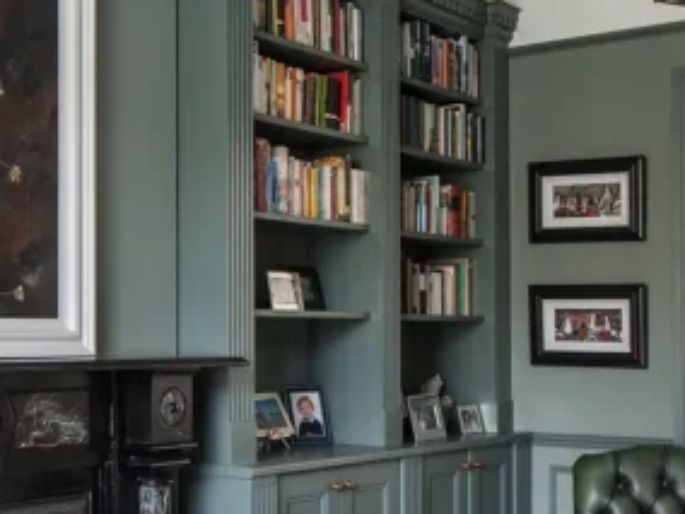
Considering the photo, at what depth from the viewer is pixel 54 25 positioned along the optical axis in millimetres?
3679

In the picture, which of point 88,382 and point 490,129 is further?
point 490,129

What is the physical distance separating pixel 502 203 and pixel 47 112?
267 cm

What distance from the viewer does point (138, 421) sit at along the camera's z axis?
3666mm

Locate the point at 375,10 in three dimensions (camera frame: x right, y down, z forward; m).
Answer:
(0.11, -0.91, 4.82)

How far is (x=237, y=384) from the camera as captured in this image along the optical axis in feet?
13.3

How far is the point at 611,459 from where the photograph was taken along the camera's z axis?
433cm

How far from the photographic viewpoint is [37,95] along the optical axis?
11.8ft

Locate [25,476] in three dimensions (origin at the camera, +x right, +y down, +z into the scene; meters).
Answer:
(-0.89, 0.61, 3.37)

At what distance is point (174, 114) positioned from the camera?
165 inches

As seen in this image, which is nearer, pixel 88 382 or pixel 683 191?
pixel 88 382

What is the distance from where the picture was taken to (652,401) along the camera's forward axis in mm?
5450

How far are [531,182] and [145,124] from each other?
89.1 inches

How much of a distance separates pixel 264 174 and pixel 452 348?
5.65ft

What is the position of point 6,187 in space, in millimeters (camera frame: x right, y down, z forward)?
(-955, -201, 3478)

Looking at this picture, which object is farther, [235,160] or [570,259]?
[570,259]

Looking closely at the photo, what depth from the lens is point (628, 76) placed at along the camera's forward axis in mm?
5619

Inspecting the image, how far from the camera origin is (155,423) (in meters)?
3.66

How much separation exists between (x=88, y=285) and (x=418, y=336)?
7.71 feet

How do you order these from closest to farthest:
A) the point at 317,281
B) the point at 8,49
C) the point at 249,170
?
the point at 8,49, the point at 249,170, the point at 317,281

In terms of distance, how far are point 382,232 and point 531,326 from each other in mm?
1216

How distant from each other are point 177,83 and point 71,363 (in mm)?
1203

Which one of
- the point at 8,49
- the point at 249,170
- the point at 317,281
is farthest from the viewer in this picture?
the point at 317,281
